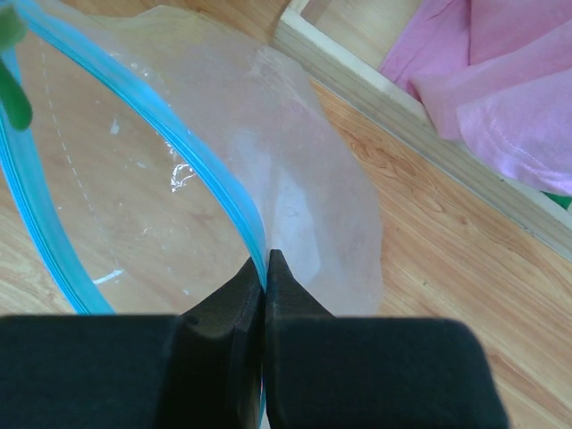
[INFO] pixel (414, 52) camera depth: 39.3 cm
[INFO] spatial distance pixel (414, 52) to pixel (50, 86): 37.6 cm
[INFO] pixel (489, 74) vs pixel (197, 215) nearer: pixel (489, 74)
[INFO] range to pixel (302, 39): 32.5 cm
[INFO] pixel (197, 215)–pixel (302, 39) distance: 19.3 cm
